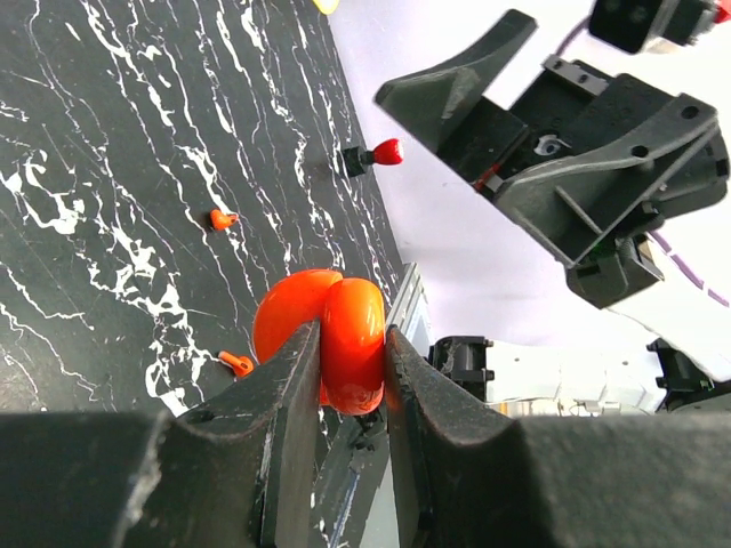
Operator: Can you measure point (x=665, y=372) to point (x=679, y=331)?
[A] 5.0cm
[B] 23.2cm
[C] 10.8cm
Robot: C
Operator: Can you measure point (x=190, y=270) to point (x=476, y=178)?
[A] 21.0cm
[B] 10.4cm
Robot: A
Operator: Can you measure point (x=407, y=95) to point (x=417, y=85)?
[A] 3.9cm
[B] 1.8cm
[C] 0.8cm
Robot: C
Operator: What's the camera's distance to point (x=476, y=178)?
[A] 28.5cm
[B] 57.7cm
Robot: A
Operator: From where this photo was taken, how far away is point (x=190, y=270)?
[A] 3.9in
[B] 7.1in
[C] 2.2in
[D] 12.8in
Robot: D
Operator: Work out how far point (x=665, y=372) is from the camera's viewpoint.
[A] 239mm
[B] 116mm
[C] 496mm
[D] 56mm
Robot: C
